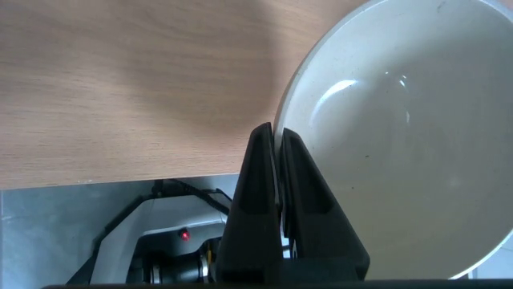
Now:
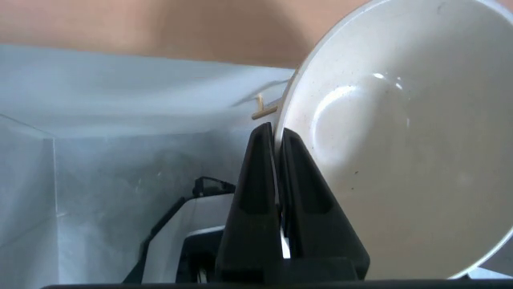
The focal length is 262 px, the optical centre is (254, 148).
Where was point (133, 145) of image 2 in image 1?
hidden
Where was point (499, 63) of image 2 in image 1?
[384, 259]
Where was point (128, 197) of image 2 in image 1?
[84, 200]
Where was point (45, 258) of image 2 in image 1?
out of view
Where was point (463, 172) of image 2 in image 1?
out of view
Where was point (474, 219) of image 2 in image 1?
out of view
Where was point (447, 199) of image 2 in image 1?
out of view
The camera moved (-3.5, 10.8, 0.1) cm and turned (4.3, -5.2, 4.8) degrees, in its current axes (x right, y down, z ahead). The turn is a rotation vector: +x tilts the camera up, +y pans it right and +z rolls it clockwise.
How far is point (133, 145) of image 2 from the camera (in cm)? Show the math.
Same point in image 1: hidden, so can't triangulate
Depth by eye ≈ 85.0 cm
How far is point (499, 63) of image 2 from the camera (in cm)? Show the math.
Same point in image 1: (384, 259)
Lens distortion: too large to triangulate
Depth by eye ≈ 13.1 cm
